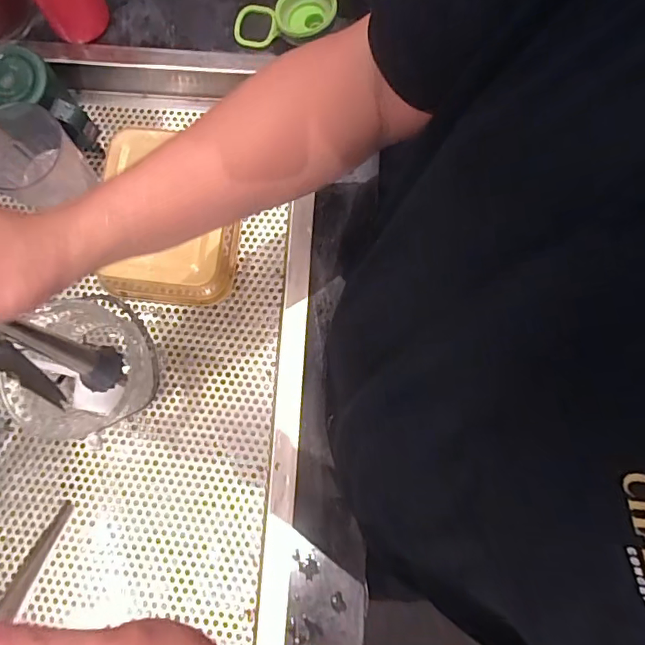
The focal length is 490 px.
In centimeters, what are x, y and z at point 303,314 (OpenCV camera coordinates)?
(-2.4, -1.1, 50.2)

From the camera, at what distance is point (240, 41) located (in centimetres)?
53.5

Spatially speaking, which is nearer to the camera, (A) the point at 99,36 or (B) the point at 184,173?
(B) the point at 184,173

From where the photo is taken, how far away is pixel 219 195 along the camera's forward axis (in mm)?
308

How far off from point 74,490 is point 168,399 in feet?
0.458

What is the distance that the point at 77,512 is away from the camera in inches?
20.68

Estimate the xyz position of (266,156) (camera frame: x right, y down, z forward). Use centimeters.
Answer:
(-4.0, -11.3, 31.4)

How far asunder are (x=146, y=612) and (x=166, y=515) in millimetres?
89

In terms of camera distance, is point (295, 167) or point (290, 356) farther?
point (290, 356)

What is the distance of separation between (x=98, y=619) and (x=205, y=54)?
62.4 centimetres

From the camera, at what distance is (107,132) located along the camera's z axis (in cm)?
56.1

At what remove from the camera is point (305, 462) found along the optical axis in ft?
1.638

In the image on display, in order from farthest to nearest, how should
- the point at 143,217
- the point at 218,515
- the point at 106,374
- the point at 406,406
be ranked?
the point at 218,515
the point at 106,374
the point at 406,406
the point at 143,217

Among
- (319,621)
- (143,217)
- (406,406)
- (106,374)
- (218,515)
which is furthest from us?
(218,515)

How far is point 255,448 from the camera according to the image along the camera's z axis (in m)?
0.550

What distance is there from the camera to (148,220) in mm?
286

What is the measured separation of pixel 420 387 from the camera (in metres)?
0.302

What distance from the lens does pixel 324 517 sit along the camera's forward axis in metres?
0.494

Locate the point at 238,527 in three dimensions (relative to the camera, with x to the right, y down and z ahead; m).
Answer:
(-0.097, 0.215, 0.543)

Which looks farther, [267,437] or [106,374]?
[267,437]

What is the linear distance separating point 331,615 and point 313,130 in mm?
425

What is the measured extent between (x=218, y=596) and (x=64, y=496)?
7.65 inches

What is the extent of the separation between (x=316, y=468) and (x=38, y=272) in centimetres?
34.0
